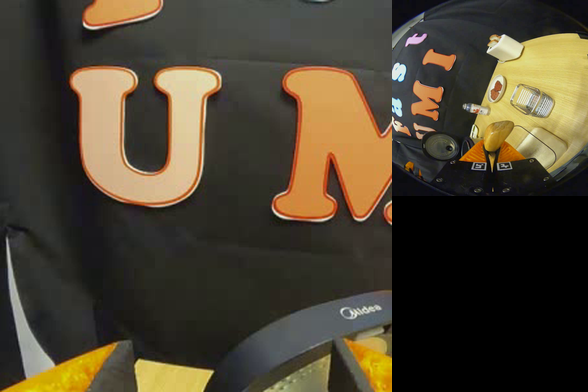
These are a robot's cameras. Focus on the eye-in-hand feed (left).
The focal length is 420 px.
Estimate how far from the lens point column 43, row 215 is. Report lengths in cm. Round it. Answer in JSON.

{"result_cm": 93}

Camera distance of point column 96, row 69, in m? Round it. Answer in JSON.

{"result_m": 0.80}

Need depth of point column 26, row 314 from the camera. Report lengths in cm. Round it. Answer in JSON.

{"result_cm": 97}

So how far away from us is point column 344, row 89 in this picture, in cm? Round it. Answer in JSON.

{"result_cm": 67}

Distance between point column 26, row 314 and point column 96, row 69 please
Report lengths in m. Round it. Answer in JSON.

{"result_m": 0.70}

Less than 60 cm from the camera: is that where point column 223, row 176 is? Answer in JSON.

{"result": false}

